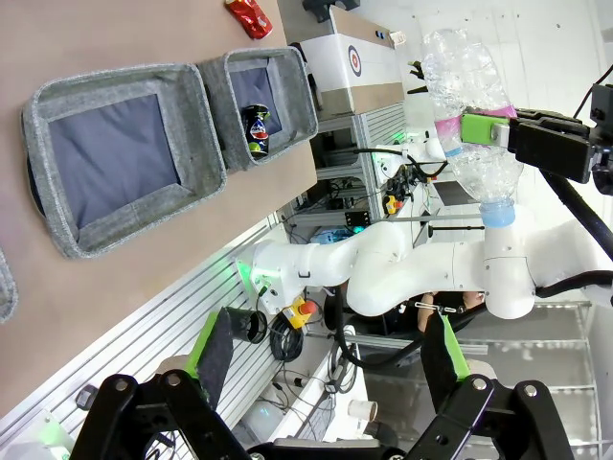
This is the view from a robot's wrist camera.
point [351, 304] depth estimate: 30.4 in
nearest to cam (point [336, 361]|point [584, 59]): point [336, 361]
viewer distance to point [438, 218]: 103.1 in
